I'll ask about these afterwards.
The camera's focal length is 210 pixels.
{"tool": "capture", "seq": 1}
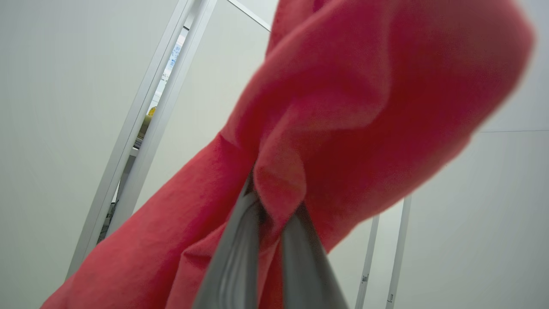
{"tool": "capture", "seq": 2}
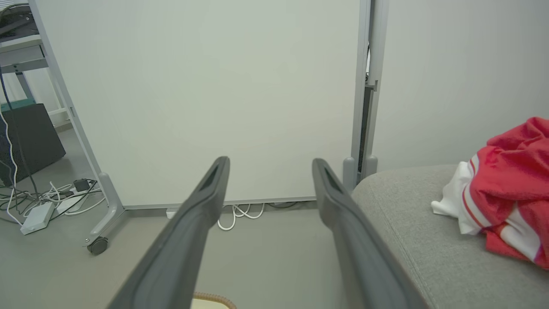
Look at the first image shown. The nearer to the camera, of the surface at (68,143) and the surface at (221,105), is the surface at (68,143).
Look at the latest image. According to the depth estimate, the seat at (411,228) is 307 mm from the camera.
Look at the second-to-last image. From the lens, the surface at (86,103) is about 405 mm away.
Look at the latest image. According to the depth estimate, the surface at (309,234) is 761 mm from the camera.
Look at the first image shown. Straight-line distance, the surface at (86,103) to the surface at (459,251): 1215 mm.
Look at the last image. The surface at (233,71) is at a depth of 647 mm.
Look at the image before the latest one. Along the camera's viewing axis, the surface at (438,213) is 845 mm out.
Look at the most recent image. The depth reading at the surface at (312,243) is 725 mm.
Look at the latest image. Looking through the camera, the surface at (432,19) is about 562 mm away.
